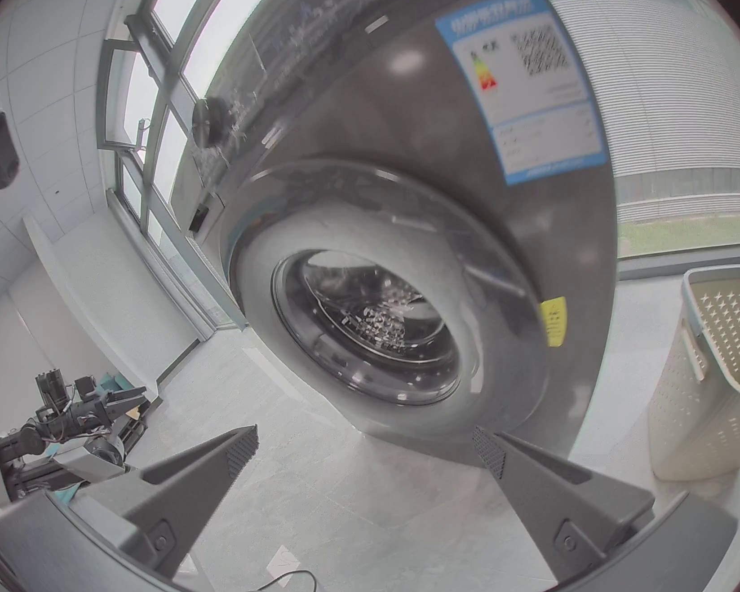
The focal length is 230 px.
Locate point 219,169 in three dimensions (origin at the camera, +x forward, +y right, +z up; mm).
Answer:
(230, -178, 155)

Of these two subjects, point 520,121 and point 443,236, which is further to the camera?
point 443,236

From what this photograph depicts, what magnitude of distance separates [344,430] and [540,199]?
2.801ft

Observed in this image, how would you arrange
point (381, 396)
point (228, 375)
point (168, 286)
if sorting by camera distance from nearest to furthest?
point (381, 396) < point (228, 375) < point (168, 286)

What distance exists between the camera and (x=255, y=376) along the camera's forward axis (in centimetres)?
143.8

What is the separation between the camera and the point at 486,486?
40.8 cm

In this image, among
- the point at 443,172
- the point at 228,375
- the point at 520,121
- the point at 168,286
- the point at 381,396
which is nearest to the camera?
the point at 520,121

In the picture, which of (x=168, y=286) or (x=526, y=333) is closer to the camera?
(x=526, y=333)

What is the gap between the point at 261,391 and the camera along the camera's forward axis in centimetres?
124.6

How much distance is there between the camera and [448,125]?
0.124m

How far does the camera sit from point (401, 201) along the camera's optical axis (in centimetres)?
17.7

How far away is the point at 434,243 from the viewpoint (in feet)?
0.616

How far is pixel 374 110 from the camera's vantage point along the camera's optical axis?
13.7 cm

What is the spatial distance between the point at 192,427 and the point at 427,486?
1.702 metres

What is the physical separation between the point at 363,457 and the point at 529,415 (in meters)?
0.564

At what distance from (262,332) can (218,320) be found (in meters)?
3.120

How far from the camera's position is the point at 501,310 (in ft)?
0.636

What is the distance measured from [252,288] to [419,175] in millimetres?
307

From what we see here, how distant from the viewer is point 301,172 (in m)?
0.197

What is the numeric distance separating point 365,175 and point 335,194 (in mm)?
37

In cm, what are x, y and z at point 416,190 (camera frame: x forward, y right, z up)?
(16.4, 3.5, 7.9)

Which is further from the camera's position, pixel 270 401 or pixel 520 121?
pixel 270 401

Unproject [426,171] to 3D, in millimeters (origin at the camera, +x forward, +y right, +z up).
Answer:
(151, 40, 87)
